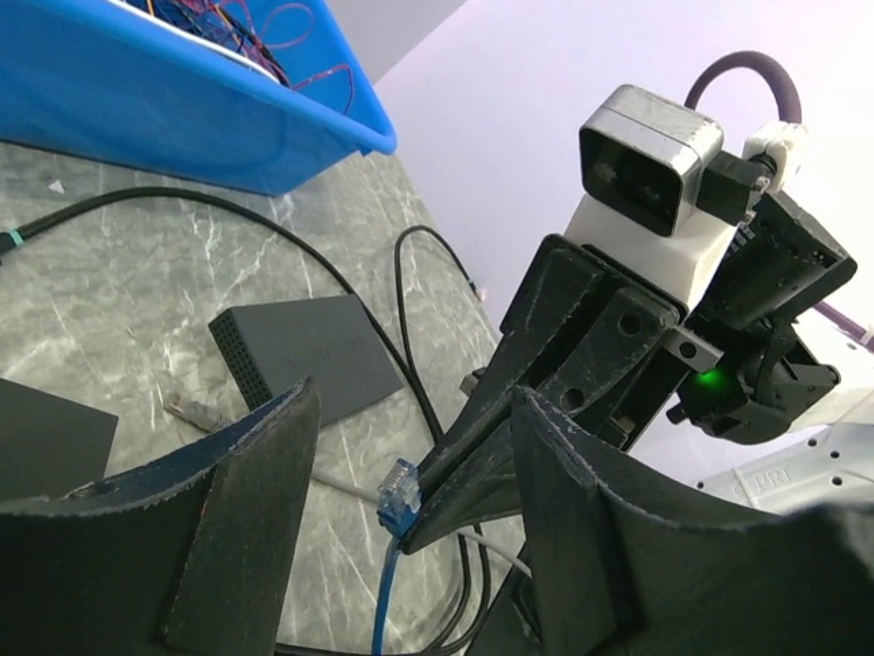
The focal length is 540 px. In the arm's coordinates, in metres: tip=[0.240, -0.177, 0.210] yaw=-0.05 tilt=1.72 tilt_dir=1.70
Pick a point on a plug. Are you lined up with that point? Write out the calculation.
Plug: pixel (396, 494)
Going straight down, the gripper lands at: (68, 607)
Gap right in the picture ~ 0.019 m
Gap up in the picture ~ -0.012 m (measured in the arm's xy plane; from this camera angle, the point appears above the landing spot)
Picture right, in the arm's axes = (cos(yaw), sin(yaw)) = (cos(-0.05), sin(-0.05)) = (0.999, -0.050)
Picture up, in the arm's axes = (-sin(yaw), cos(yaw)) = (0.050, 0.999)
Move = gap right * picture right + gap up * picture up = 0.019 * (0.999, -0.050) + (-0.012) * (0.050, 0.999) = (0.018, -0.013) m
Target = tip + move = (0.240, -0.177) + (0.018, -0.013) = (0.258, -0.190) m
Distance to move = sqrt(0.018**2 + (-0.013)**2) = 0.022 m
Lined up (within 0.02 m)? 0.022 >= 0.02, so no
